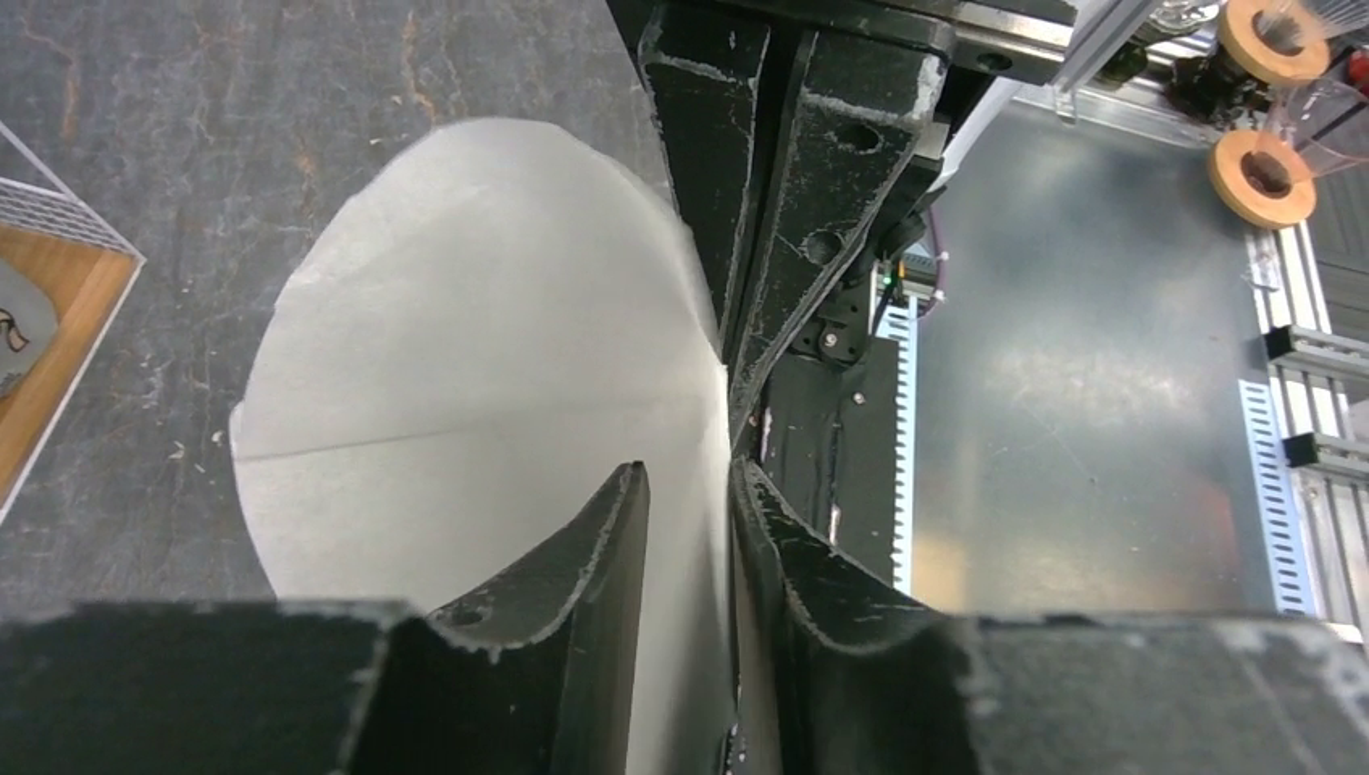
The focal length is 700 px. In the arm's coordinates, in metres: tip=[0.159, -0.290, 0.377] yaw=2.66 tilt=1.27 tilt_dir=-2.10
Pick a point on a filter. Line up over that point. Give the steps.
Filter: pixel (468, 372)
Spot straight below the gripper: (606, 611)
Offset right in the image ≈ -0.053 m
Offset up in the image ≈ 0.035 m
Image right, in the arm's axes = (cos(yaw), sin(yaw)) = (cos(2.66), sin(2.66)) = (-0.886, 0.463)
Image up, in the arm's axes = (-sin(yaw), cos(yaw)) = (-0.463, -0.886)
Move = offset right · image right + offset up · image up = -0.053 · (-0.886, 0.463) + 0.035 · (-0.463, -0.886) = (0.031, -0.056) m
Target = tip + move = (0.159, -0.290) + (0.031, -0.056) = (0.190, -0.346) m
Length of the move = √(0.031² + (-0.056)²) = 0.064 m
Lined up already (within 0.02 m)? 0.064 ≥ 0.02, so no
